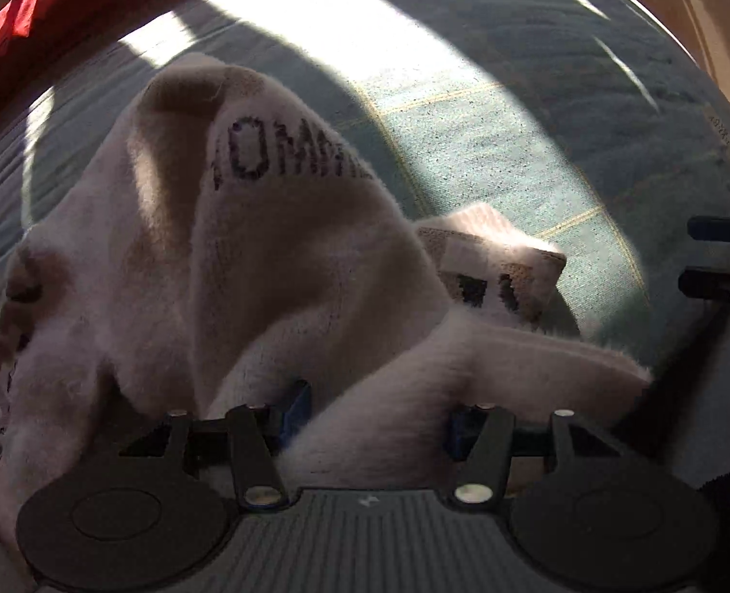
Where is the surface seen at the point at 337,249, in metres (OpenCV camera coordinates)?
(-0.012, -0.021, 0.160)

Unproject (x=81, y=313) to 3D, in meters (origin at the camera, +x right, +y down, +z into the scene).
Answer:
(-0.222, 0.011, 0.217)

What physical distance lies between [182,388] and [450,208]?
213 mm

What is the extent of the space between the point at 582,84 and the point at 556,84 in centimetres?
4.0

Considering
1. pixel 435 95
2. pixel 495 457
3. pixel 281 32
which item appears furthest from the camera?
pixel 281 32

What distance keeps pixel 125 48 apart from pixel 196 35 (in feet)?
0.449

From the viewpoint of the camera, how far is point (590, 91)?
283 millimetres

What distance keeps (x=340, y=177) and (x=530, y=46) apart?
0.329 m

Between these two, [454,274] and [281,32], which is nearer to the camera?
[454,274]

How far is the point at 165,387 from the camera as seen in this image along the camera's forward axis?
19.0 cm

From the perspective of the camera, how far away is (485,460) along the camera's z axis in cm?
6.9

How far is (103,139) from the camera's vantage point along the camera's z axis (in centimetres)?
29.0

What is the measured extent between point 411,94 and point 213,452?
301 mm

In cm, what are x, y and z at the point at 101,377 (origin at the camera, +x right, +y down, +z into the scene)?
(-19.0, 5.7, 20.4)

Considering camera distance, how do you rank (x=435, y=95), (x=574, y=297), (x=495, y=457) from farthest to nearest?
(x=435, y=95) > (x=574, y=297) > (x=495, y=457)

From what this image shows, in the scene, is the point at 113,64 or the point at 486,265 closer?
the point at 486,265

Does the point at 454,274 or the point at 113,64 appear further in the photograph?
the point at 113,64

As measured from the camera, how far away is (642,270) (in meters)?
0.242

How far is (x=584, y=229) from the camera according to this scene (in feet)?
0.804

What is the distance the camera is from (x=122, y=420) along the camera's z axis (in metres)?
0.215

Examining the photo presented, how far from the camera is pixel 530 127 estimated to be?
0.270 meters

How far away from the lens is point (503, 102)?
0.275 meters

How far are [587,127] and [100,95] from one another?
0.564 m
